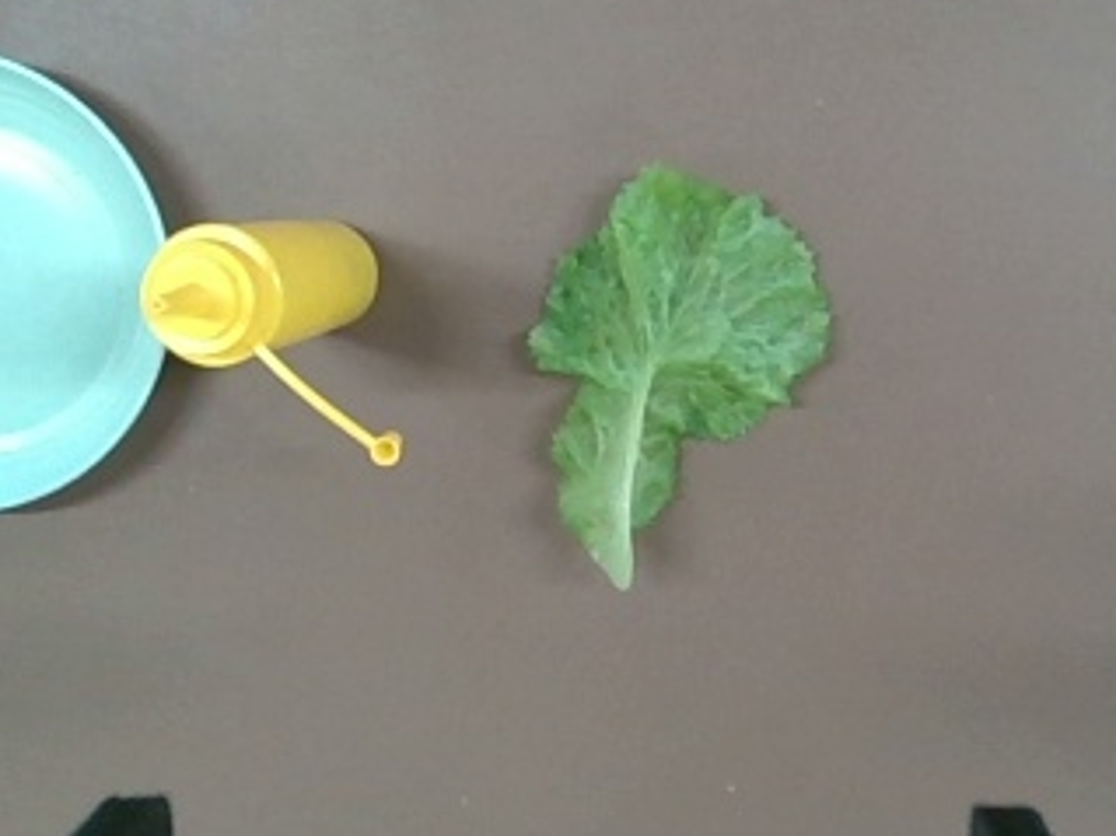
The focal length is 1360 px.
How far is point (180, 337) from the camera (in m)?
0.441
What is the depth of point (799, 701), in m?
0.606
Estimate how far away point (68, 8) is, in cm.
58.0
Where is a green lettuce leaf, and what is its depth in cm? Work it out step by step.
Pixel: (683, 320)
Edge pixels: (558, 464), (771, 219)
Size in pixels = √((771 - 558)² + (464 - 219)²) = 325 px
Real size ≈ 13.8 cm
Distance from the camera = focal length · real size / size in pixels = 1360 · 13.8 / 325 = 57.7 cm
